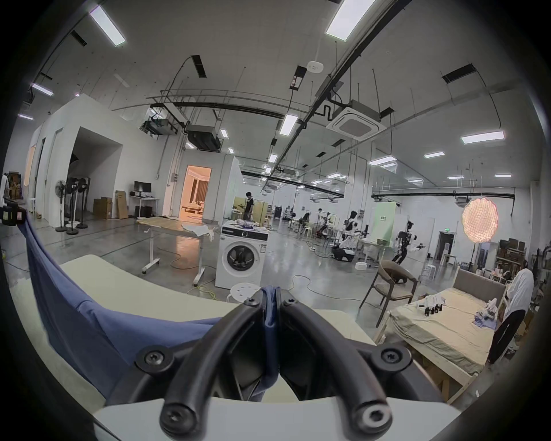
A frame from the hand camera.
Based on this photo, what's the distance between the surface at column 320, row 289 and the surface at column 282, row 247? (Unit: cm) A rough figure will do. 271 cm
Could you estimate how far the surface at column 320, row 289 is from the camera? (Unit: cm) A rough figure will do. 253 cm
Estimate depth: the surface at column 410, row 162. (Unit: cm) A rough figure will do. 651 cm
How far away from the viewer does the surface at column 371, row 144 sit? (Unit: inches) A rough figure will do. 256 in
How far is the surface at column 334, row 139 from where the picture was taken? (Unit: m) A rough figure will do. 7.28 m
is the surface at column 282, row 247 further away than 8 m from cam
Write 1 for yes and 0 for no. 0
